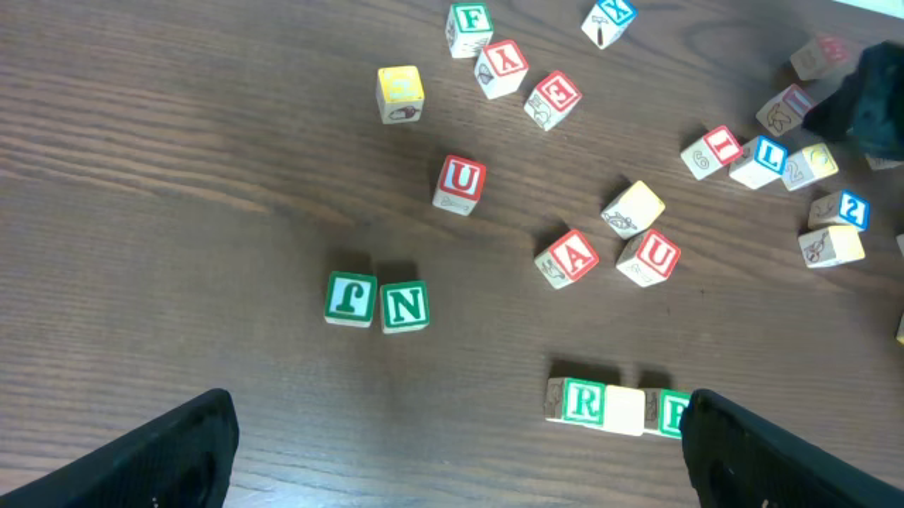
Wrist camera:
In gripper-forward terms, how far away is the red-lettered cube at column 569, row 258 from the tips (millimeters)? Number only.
226
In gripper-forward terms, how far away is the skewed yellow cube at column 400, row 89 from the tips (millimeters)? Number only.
289
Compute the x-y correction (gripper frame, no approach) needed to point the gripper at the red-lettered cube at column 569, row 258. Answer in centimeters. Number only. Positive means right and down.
+8.3, +7.6
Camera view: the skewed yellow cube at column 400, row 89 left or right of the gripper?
left
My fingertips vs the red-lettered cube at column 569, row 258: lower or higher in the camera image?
lower
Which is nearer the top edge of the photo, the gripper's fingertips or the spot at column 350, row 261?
the spot at column 350, row 261
